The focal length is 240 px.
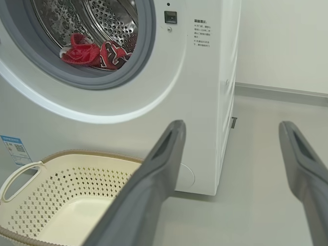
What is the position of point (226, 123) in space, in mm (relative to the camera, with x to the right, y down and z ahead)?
(172, 2, 663)

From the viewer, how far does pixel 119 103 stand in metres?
0.550

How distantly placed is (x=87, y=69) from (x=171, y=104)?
219 mm

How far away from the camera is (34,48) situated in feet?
1.795

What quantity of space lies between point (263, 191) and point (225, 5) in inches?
19.57

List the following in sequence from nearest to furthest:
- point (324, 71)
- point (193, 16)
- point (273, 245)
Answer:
point (193, 16)
point (273, 245)
point (324, 71)

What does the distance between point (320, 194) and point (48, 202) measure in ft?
2.149

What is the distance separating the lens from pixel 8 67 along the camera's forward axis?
58.7cm

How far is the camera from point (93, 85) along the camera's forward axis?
0.539 metres

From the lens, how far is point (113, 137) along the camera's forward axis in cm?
58.7

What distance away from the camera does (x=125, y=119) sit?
1.803 feet

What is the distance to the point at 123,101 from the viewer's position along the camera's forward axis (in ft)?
1.774

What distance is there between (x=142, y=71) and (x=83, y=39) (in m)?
0.233

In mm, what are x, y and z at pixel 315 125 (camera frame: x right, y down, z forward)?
(601, 14, 870)

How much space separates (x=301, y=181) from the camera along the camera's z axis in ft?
0.240

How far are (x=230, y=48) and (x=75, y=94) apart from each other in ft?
1.155

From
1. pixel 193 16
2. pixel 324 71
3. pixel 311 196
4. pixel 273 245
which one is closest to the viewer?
pixel 311 196

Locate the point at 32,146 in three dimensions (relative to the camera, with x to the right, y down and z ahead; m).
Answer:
(-0.322, 0.056, 0.693)

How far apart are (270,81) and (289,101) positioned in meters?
0.150

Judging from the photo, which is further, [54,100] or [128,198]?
[54,100]

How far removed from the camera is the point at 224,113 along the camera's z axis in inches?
22.30

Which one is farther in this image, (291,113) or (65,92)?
(291,113)

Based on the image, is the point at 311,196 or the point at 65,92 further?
the point at 65,92
